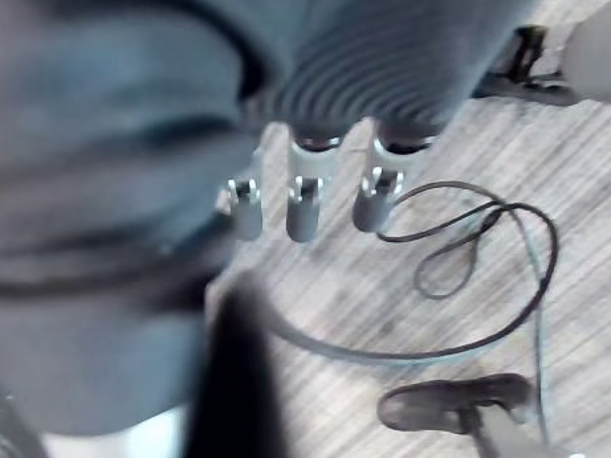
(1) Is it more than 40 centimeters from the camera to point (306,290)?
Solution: Yes
